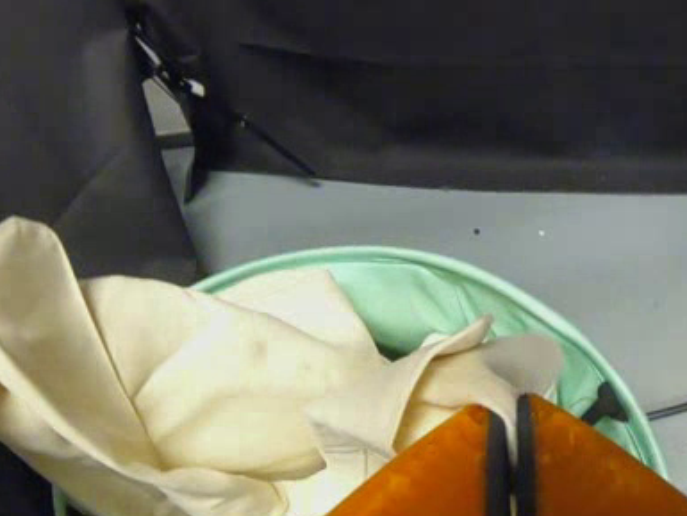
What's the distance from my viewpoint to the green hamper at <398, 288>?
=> 0.367 meters
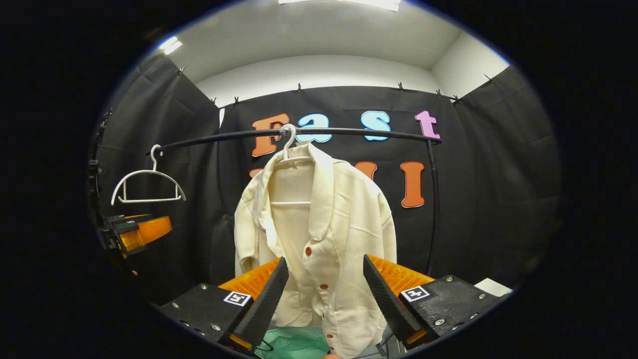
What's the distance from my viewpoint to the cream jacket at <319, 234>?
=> 0.256 meters
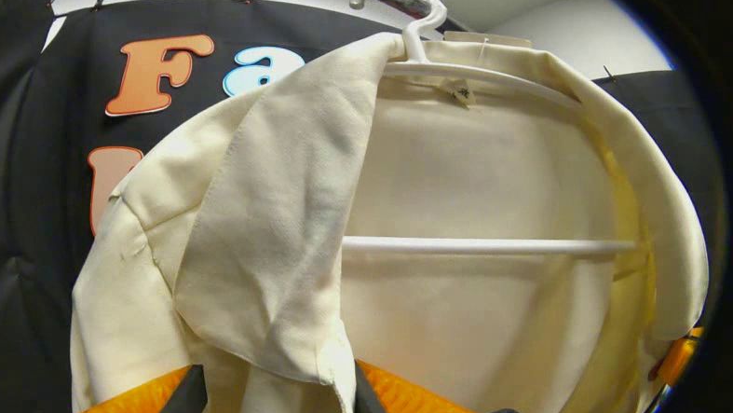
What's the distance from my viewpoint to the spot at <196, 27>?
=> 0.668 meters
